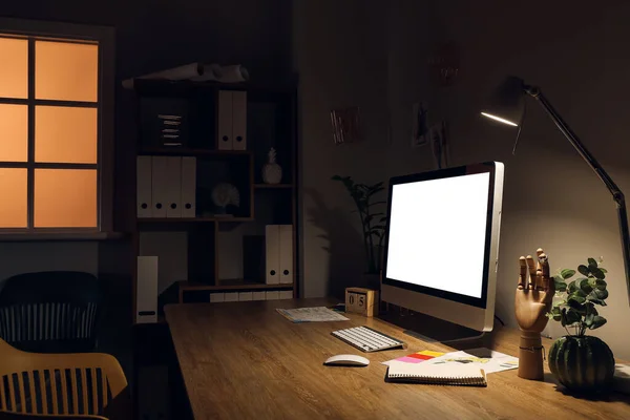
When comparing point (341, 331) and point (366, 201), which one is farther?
point (366, 201)

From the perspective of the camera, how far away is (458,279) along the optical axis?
60.5 inches

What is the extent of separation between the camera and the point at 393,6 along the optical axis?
3.06 meters

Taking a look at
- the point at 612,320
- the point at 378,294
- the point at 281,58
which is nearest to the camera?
the point at 612,320

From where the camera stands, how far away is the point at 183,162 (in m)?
2.96

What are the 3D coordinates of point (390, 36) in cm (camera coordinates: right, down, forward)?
(40, -92, 310)

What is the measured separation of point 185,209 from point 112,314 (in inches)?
30.0

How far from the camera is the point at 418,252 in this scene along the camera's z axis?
178cm

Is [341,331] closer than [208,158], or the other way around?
[341,331]

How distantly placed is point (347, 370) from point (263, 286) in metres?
1.64

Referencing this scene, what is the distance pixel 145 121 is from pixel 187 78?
42 centimetres

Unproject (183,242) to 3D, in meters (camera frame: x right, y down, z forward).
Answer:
(-0.73, 0.18, 3.23)

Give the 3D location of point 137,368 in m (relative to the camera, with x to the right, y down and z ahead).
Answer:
(-0.94, 0.83, 3.08)

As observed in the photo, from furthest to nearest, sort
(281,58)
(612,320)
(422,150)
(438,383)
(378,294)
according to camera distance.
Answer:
1. (281,58)
2. (422,150)
3. (378,294)
4. (612,320)
5. (438,383)

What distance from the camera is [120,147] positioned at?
322 cm

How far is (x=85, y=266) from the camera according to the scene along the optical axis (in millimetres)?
3156

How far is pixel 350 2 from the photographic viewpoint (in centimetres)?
309

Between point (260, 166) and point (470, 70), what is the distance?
1.38 meters

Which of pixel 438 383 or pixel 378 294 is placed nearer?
pixel 438 383

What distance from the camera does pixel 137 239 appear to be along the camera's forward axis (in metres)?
2.89

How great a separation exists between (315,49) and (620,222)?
6.85ft

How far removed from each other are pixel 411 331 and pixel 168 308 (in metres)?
1.08

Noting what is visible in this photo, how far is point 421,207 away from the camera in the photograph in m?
1.79
